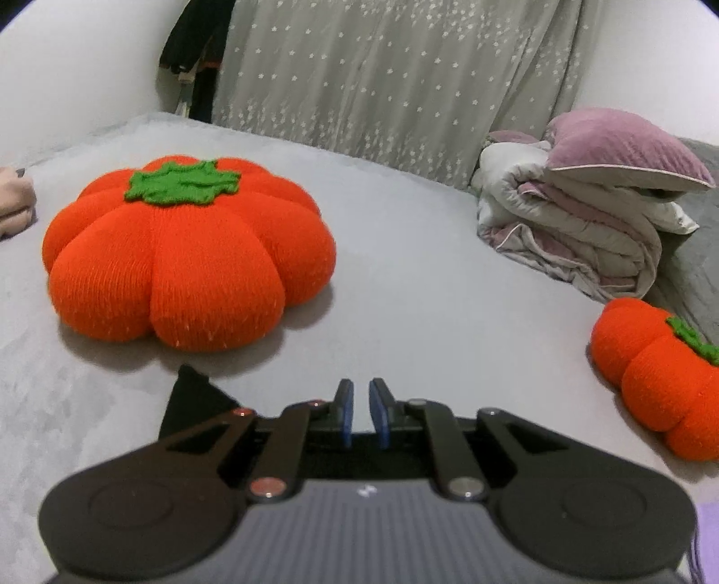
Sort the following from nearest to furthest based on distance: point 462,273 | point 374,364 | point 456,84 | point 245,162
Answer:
point 374,364
point 245,162
point 462,273
point 456,84

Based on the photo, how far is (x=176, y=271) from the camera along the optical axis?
9.88 inches

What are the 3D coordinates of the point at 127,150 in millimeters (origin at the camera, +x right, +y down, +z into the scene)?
(-718, -476, 734)

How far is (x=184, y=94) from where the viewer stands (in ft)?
5.884

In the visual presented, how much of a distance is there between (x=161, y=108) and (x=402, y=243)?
2386mm

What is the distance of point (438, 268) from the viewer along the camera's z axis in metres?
0.582

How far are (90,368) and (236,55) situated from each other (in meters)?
2.436

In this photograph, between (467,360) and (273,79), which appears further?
(273,79)

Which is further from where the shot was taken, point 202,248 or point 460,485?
point 202,248

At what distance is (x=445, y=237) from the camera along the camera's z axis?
0.722 meters

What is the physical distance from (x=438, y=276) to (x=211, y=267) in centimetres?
39.1

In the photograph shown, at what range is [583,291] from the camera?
71.7 cm

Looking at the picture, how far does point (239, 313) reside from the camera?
0.893 ft

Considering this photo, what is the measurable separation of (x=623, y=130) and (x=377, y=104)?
5.649ft

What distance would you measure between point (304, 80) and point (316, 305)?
6.892 feet

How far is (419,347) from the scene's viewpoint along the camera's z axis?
0.396 metres

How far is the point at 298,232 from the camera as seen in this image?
1.139 ft

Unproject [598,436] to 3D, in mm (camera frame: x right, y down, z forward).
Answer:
(297, 164, 331)

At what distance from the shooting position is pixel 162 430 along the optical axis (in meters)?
0.211

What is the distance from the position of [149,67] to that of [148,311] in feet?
7.750

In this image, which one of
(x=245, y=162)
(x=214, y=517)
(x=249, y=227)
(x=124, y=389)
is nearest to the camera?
(x=214, y=517)

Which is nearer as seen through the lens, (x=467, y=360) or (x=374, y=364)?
(x=374, y=364)

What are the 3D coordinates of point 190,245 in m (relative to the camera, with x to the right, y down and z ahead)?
(-0.158, -0.058, 0.269)
